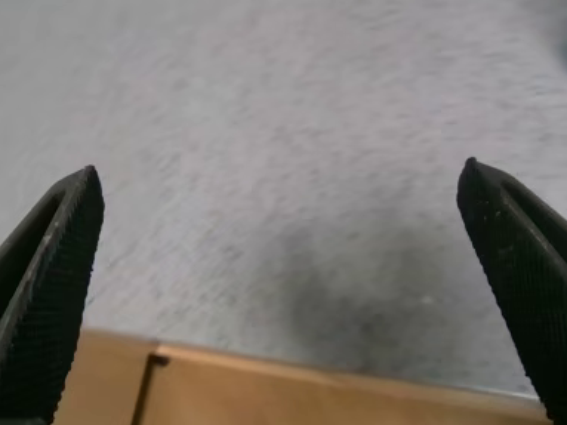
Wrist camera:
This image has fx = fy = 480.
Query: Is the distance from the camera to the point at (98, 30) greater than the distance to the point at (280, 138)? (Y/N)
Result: Y
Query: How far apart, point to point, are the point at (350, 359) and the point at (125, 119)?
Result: Going straight from the point at (350, 359) to the point at (125, 119) covers 28.3 centimetres.
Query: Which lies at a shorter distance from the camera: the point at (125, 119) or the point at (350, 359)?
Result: Of the point at (125, 119) and the point at (350, 359), the lower depth value goes to the point at (350, 359).
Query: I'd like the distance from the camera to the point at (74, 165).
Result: The camera sees the point at (74, 165) at a depth of 41.5 centimetres.
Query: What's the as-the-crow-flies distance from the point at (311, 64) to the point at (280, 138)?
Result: From the point at (311, 64) to the point at (280, 138) it is 7.0 centimetres.
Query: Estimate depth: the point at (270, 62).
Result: The point at (270, 62) has a depth from the camera of 39.7 centimetres.
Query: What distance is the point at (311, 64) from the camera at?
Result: The point at (311, 64) sits 38.3 centimetres from the camera.
